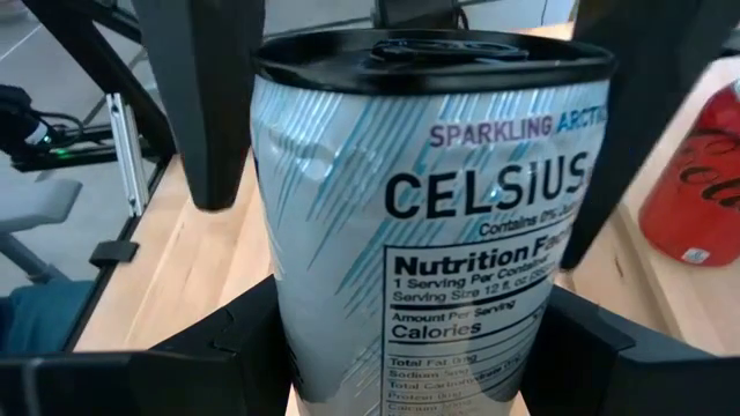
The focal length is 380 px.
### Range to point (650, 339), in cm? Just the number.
6.1

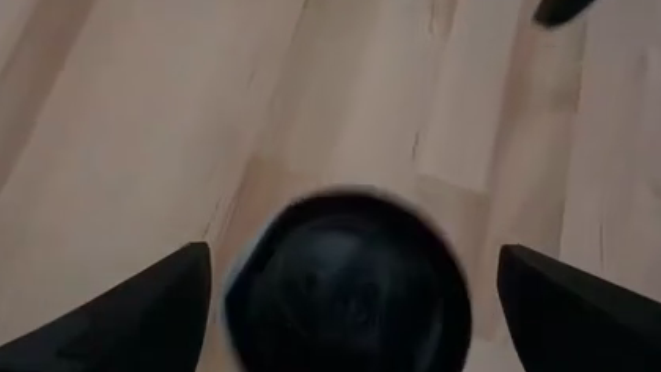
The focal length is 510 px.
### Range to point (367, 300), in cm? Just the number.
11.0

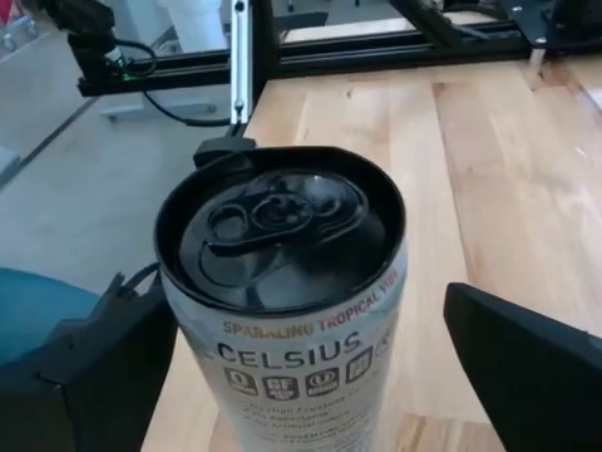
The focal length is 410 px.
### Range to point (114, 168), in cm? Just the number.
194.7

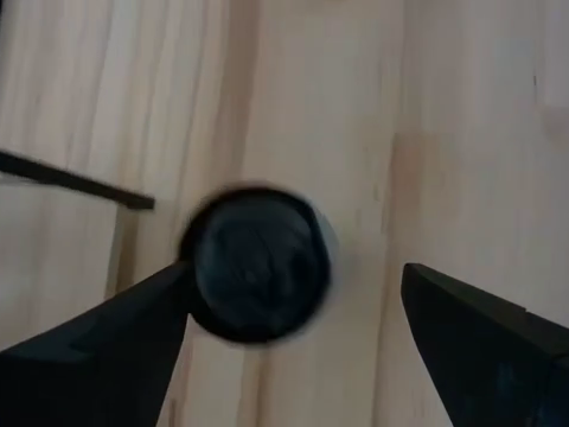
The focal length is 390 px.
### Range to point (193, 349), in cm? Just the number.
29.0

